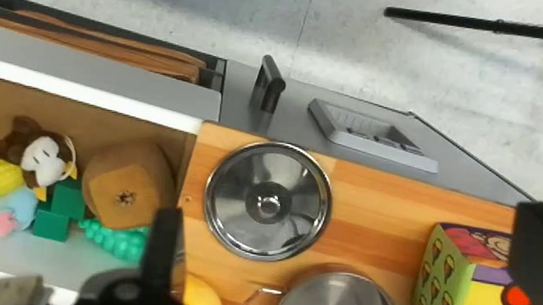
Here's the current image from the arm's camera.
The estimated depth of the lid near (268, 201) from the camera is 46.1 centimeters.
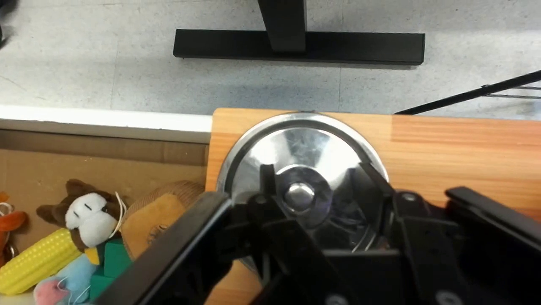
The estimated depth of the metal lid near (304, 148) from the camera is 17.5 centimeters.
